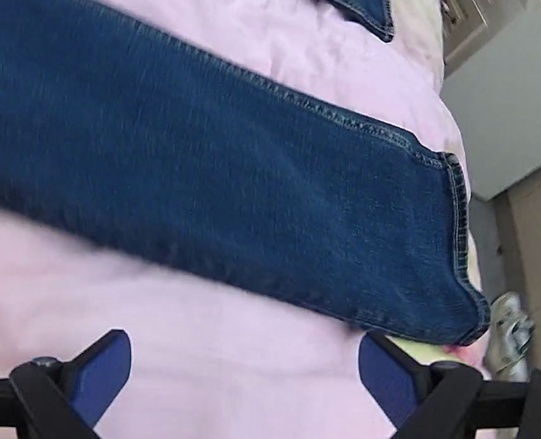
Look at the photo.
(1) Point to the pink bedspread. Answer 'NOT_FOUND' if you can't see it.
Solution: 0,294
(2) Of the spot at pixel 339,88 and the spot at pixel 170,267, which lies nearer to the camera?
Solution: Should be the spot at pixel 170,267.
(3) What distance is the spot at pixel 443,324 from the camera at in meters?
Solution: Its depth is about 0.312m.
